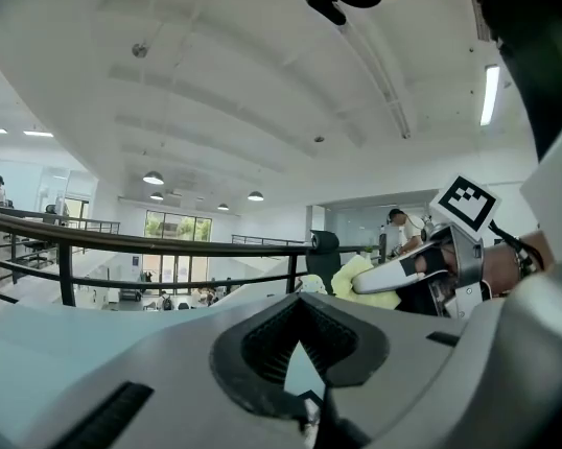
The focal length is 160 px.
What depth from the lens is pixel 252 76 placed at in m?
2.117

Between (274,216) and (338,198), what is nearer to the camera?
(338,198)

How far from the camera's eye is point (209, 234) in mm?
6317

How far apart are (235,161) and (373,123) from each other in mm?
4171

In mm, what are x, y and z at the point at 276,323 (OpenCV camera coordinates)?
(-1, 48, 70)

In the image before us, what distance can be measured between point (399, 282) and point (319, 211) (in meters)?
5.564

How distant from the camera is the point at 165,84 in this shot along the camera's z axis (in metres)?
1.840

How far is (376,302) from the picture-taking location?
18.6 centimetres

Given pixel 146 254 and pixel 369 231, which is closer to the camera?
pixel 146 254

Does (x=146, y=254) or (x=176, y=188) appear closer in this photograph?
(x=146, y=254)

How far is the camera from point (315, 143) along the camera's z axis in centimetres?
418.2

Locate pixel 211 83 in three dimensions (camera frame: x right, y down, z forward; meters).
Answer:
(-1.243, -2.701, 2.134)

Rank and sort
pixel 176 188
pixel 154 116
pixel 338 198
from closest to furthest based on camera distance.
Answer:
pixel 154 116 → pixel 338 198 → pixel 176 188

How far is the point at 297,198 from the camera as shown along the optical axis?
534.2 centimetres

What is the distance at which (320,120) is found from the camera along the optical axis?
325.4 centimetres

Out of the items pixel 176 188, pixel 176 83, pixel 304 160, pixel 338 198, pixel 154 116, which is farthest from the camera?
pixel 176 188

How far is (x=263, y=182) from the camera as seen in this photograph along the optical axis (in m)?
6.376

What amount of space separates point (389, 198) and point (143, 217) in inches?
341.66

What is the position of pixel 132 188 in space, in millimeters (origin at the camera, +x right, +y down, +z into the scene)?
(-6067, -1444, 4660)

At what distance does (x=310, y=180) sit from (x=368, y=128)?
230.1cm

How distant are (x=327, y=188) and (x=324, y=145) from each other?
4.158 ft

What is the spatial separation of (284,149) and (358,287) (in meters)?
4.858

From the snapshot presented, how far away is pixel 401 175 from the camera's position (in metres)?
3.215
